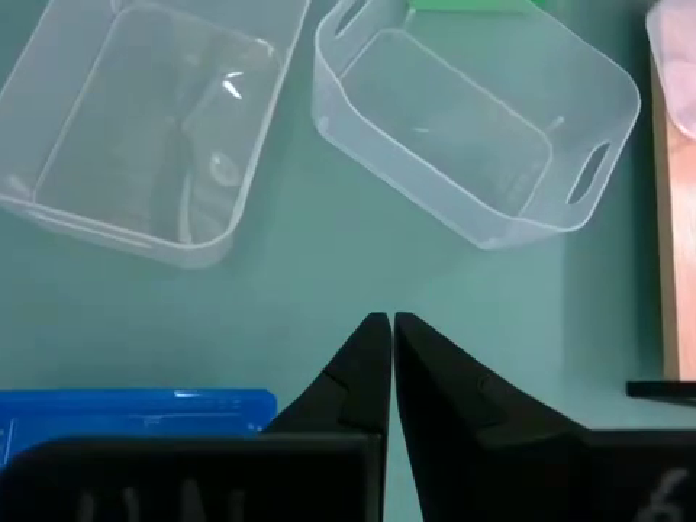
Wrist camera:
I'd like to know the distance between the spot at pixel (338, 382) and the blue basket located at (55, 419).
approx 25.6cm
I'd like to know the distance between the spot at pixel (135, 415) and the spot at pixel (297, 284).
approx 11.9cm
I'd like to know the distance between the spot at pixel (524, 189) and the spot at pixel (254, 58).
approx 22.3cm
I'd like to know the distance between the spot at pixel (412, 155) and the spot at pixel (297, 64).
approx 12.5cm
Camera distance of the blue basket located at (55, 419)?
26.1cm or so.
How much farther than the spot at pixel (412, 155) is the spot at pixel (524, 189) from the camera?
The spot at pixel (524, 189) is 7.6cm farther back.
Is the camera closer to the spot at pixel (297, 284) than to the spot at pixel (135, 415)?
no
